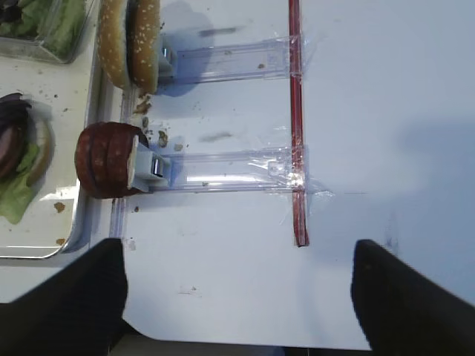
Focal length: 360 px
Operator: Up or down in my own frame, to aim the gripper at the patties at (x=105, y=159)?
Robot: Down
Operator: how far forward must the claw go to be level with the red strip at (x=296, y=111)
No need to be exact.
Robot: About 23 cm
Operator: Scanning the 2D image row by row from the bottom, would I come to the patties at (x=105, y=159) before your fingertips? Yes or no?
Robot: No
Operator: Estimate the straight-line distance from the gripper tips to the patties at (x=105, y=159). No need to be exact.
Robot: About 20 cm
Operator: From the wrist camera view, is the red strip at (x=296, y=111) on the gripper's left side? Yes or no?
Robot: No
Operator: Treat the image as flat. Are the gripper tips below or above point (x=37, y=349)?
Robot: Above
